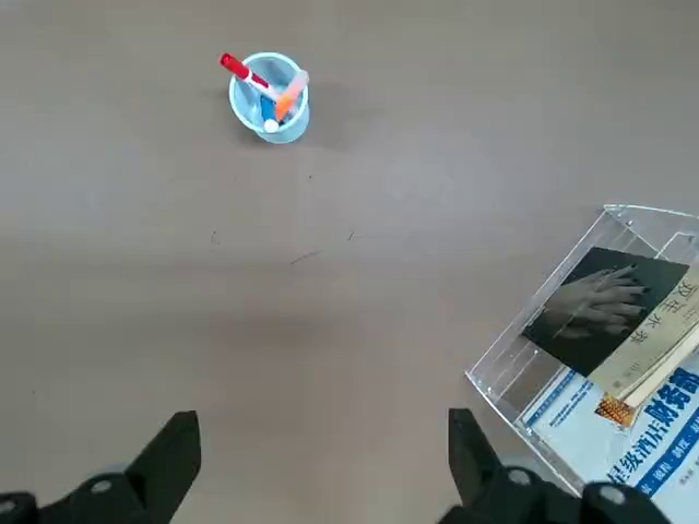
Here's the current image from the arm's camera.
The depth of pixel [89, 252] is 59.9 centimetres.
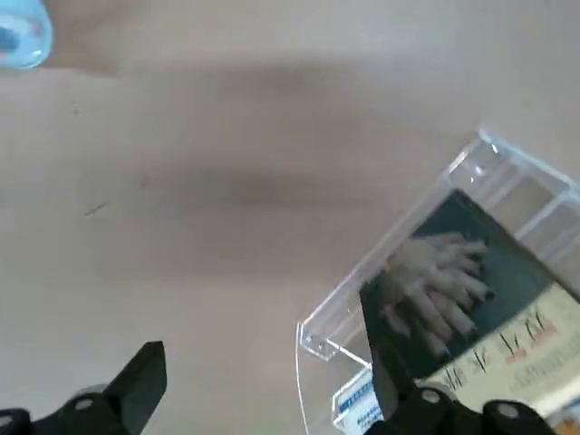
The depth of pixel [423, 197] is 37.7 centimetres.
